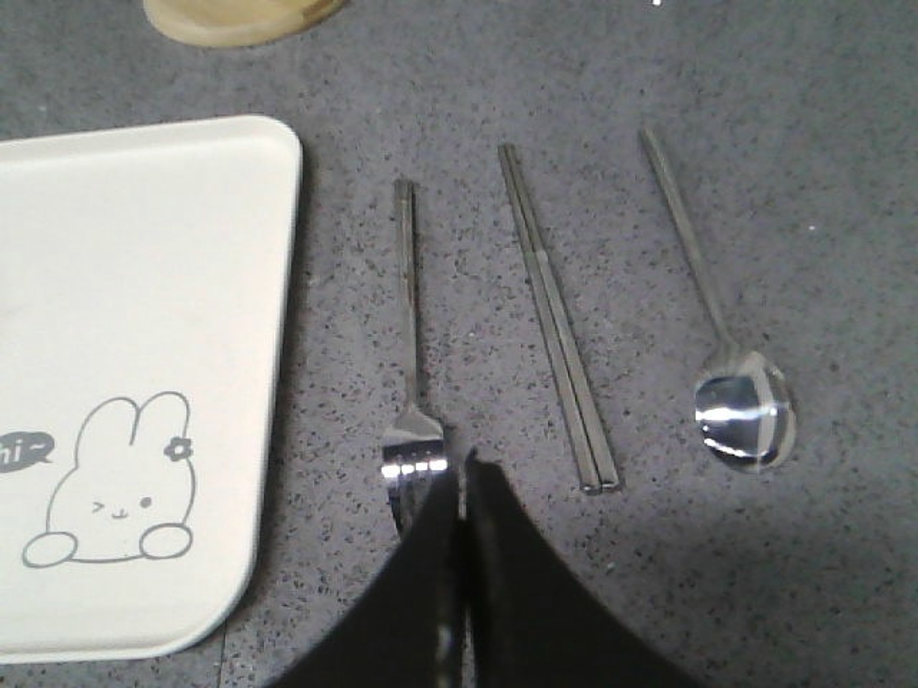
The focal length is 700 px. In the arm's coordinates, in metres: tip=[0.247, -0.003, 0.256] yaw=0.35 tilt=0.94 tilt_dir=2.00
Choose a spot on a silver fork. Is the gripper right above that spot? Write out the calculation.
Silver fork: pixel (412, 440)
Going straight down, the gripper lands at: (522, 661)
Error right in the image ≈ -0.037 m
Error up in the image ≈ 0.077 m
Image right, in the arm's axes = (cos(yaw), sin(yaw)) = (cos(0.35), sin(0.35)) = (0.939, 0.343)
Image up, in the arm's axes = (-sin(yaw), cos(yaw)) = (-0.343, 0.939)
Move = error right * image right + error up * image up = -0.037 * (0.939, 0.343) + 0.077 * (-0.343, 0.939) = (-0.061, 0.060) m
Target = tip + move = (0.247, -0.003) + (-0.061, 0.060) = (0.186, 0.057) m
Length of the move = sqrt((-0.061)^2 + 0.060^2) = 0.086 m
Lined up (within 0.02 m)? 0.086 >= 0.02, so no
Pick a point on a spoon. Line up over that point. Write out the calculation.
Spoon: pixel (743, 407)
Going straight down, the gripper lands at: (522, 661)
Error right in the image ≈ 0.091 m
Error up in the image ≈ 0.087 m
Image right, in the arm's axes = (cos(yaw), sin(yaw)) = (cos(0.35), sin(0.35)) = (0.939, 0.343)
Image up, in the arm's axes = (-sin(yaw), cos(yaw)) = (-0.343, 0.939)
Move = error right * image right + error up * image up = 0.091 * (0.939, 0.343) + 0.087 * (-0.343, 0.939) = (0.056, 0.113) m
Target = tip + move = (0.247, -0.003) + (0.056, 0.113) = (0.303, 0.110) m
Length of the move = sqrt(0.056^2 + 0.113^2) = 0.126 m
Already lined up (within 0.02 m)? 0.126 >= 0.02, so no
